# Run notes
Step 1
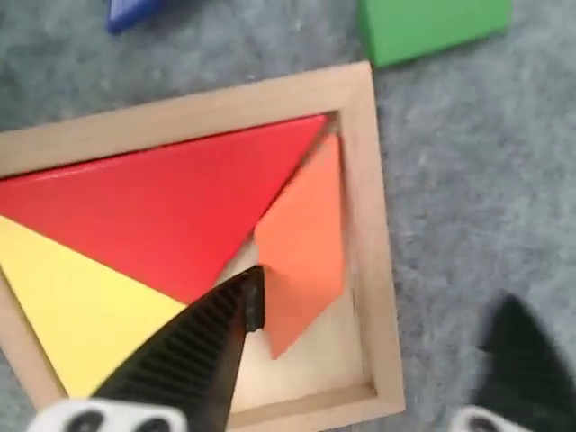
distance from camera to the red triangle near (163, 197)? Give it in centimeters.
Roughly 12.2 centimeters
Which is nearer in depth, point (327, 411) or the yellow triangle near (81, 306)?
The yellow triangle near (81, 306)
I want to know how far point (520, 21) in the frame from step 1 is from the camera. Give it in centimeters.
Roughly 12.4 centimeters
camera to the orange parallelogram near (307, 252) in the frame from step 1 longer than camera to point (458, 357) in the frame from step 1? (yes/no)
No
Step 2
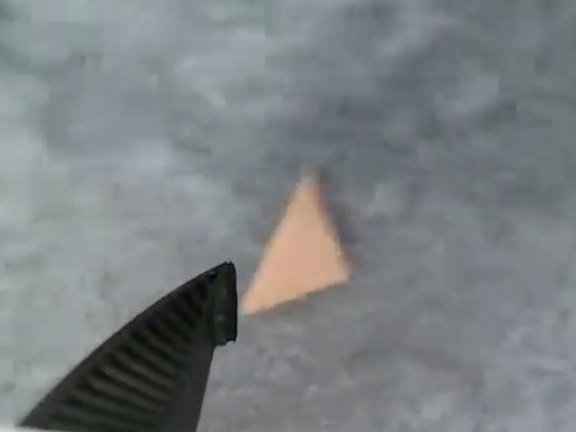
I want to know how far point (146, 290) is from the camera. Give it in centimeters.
Roughly 16.5 centimeters
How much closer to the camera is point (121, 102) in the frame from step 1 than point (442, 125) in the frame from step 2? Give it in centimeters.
3.2 centimeters
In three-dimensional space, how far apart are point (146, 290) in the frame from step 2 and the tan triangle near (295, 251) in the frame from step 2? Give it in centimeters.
Roughly 5.0 centimeters
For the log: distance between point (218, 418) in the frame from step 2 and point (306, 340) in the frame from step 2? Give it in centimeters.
Roughly 4.6 centimeters
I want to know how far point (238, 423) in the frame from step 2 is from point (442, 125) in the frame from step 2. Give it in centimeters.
Roughly 12.5 centimeters
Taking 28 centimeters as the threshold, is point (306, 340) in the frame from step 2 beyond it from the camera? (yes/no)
No
